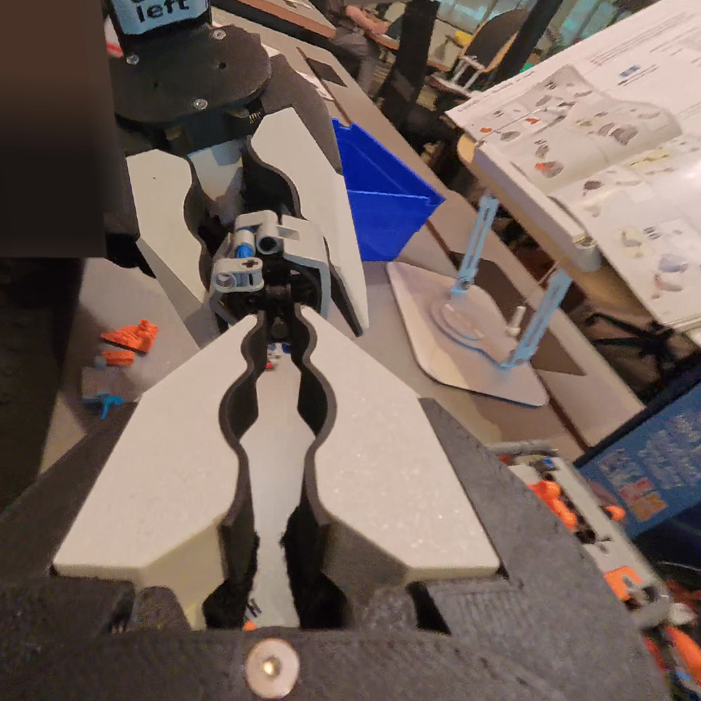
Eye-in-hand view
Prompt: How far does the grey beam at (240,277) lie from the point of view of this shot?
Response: Roughly 13.5 centimetres.

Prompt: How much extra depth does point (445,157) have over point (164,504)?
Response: Roughly 298.0 centimetres.

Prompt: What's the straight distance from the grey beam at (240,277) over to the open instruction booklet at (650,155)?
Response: Roughly 44.8 centimetres.

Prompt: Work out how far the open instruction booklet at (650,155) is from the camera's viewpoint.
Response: Roughly 44.6 centimetres.

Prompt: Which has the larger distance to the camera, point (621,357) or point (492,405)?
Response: Point (621,357).

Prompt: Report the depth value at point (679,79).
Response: Roughly 50.5 centimetres.

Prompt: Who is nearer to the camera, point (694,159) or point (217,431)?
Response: Point (217,431).

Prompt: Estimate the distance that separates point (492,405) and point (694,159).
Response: Roughly 26.4 centimetres.

